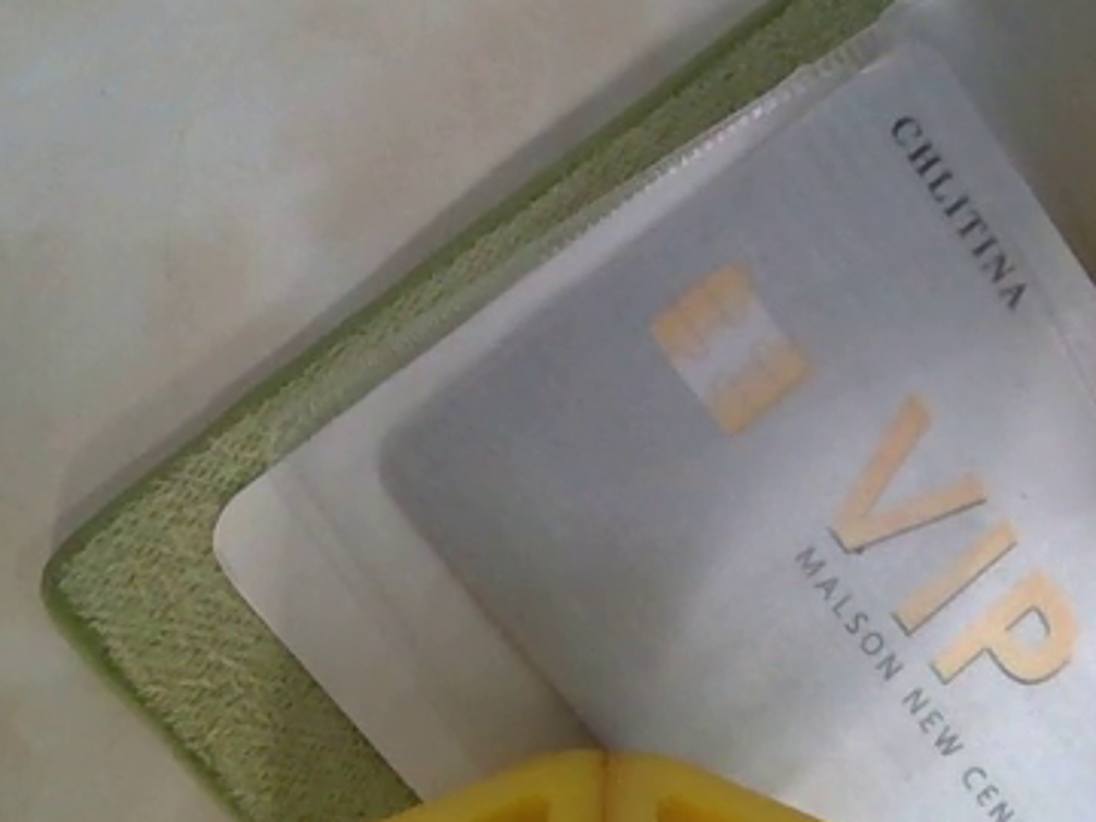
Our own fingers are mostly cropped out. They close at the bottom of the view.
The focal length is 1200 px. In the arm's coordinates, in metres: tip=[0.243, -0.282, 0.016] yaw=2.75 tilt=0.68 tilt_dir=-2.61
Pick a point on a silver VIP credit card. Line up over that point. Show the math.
Silver VIP credit card: pixel (857, 552)
Spot straight below the gripper: (584, 804)
Gap right in the picture ≈ 0.019 m
Gap up in the picture ≈ 0.021 m
Picture right, in the arm's axes = (cos(yaw), sin(yaw)) = (cos(2.75), sin(2.75)) = (-0.924, 0.382)
Picture up, in the arm's axes = (-sin(yaw), cos(yaw)) = (-0.382, -0.924)
Move = gap right × picture right + gap up × picture up = 0.019 × (-0.924, 0.382) + 0.021 × (-0.382, -0.924) = (-0.026, -0.012) m
Goal = tip + move = (0.243, -0.282) + (-0.026, -0.012) = (0.217, -0.294) m
Length of the move = √((-0.026)² + (-0.012)²) = 0.029 m
Lined up before moving (within 0.02 m)? 0.029 ≥ 0.02, so no
